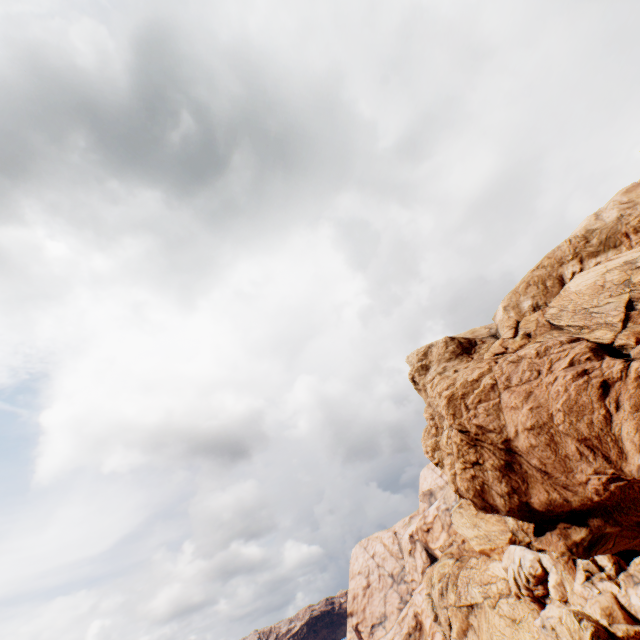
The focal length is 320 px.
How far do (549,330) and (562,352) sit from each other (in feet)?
25.6

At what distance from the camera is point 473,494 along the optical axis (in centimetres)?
2827

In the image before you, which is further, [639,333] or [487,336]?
[487,336]

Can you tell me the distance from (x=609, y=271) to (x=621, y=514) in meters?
19.3

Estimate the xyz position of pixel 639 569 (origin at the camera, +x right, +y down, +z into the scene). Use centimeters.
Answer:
(4387, 3426, 4394)

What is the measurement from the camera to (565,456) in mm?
22250

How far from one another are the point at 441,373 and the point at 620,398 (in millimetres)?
20124

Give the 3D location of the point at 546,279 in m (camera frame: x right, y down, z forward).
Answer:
(23.93, -4.28, 33.81)

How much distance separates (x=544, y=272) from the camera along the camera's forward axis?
112 ft

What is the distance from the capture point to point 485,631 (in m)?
61.1

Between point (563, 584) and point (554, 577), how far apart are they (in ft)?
4.02

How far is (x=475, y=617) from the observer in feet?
216

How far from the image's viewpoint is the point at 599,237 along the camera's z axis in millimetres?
31656

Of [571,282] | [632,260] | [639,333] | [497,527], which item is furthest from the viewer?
[497,527]

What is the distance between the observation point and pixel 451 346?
41156 mm

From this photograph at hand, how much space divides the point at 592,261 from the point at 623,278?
649 cm

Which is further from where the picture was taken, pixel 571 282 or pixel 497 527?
pixel 497 527

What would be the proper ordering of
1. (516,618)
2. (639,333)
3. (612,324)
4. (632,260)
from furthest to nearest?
(516,618)
(632,260)
(612,324)
(639,333)

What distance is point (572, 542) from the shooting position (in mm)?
24188

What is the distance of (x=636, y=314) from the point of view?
23.9 metres

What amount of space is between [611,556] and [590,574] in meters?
4.25

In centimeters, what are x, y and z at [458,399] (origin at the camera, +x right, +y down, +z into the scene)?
(1257, 722, 2905)

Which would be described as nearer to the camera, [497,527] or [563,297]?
[563,297]
